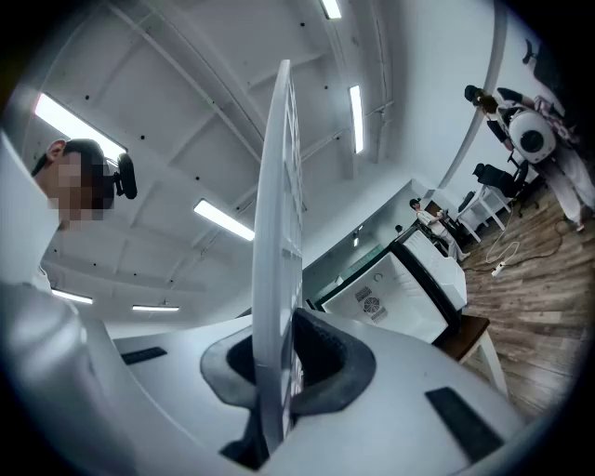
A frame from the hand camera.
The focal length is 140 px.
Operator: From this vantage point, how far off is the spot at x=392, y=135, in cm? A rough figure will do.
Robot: 253 cm
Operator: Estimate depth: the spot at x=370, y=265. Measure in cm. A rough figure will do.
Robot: 55 cm
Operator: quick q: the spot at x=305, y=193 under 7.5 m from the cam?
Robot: yes
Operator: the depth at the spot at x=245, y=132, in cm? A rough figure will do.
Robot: 172 cm
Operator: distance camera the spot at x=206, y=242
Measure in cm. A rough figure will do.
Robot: 295 cm
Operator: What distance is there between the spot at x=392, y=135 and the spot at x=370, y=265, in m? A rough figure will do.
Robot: 3.85 m
